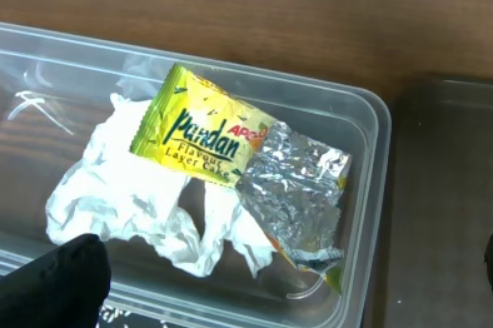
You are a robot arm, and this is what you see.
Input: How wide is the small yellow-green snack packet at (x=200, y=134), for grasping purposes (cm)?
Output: Best guess: 6 centimeters.
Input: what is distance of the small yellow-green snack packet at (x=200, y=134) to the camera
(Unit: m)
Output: Roughly 0.24 meters.
